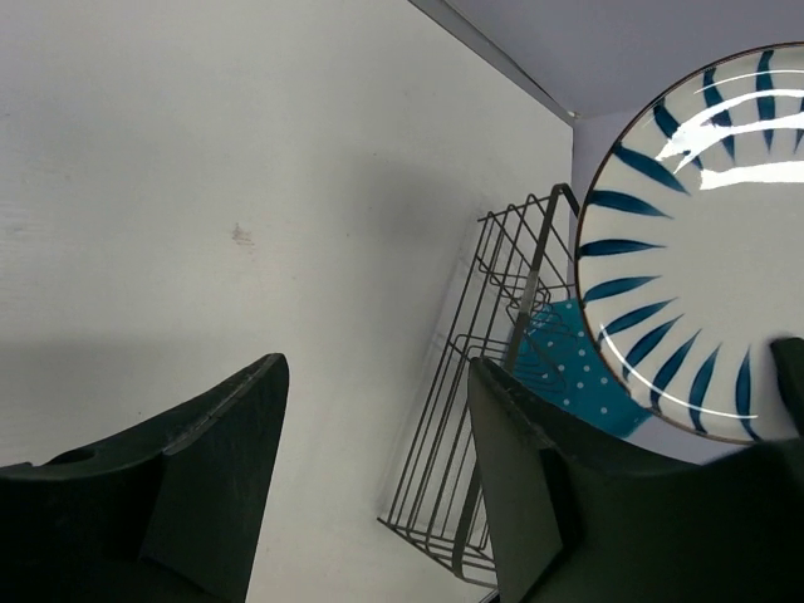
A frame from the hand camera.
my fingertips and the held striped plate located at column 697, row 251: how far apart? Looks like 191 millimeters.
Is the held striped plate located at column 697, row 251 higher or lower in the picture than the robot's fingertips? The held striped plate located at column 697, row 251 is higher in the picture.
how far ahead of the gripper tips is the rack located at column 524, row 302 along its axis Roughly 219 millimeters ahead of the tips.
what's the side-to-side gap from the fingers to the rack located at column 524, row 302 Probably 125 millimeters right.
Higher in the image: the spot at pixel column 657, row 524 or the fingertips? In the image, the fingertips appear higher than the spot at pixel column 657, row 524.
